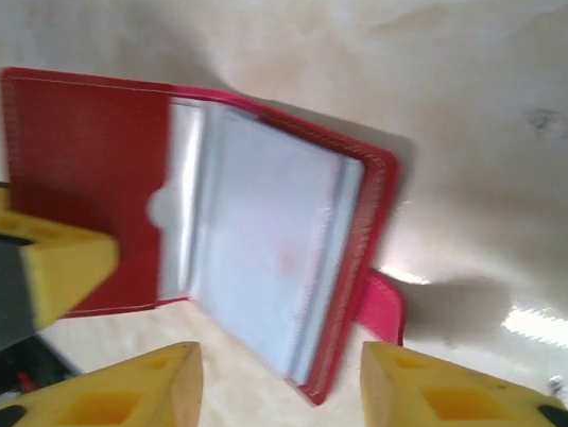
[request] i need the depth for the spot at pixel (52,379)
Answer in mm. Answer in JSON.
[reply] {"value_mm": 357}
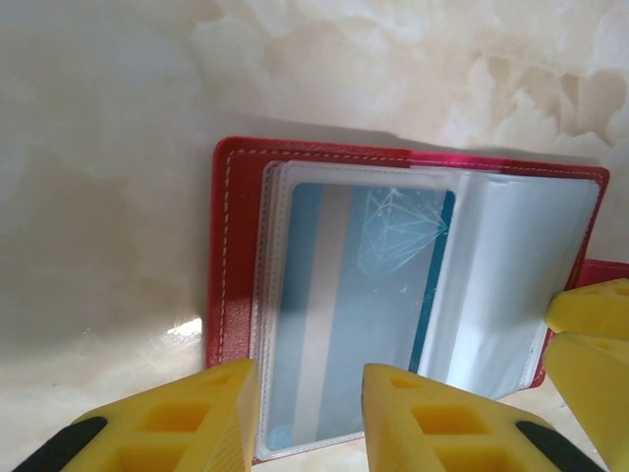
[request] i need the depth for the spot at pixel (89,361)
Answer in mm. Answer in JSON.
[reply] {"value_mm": 102}
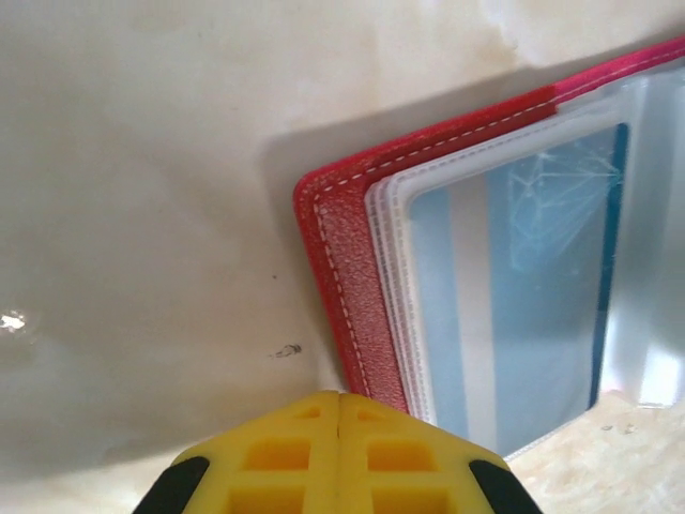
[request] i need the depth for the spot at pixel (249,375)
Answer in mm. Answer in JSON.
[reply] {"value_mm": 90}
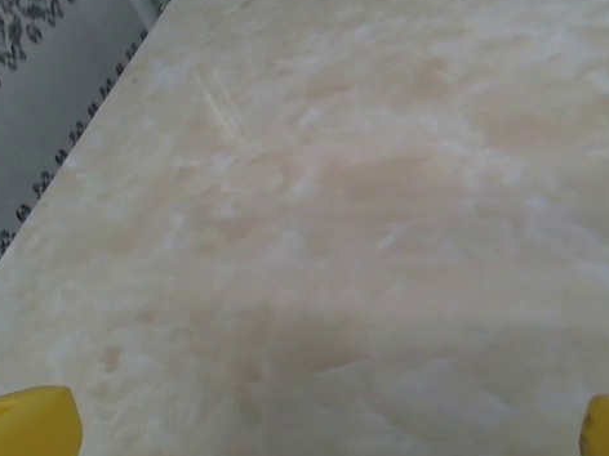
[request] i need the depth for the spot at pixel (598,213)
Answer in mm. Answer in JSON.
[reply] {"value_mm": 200}
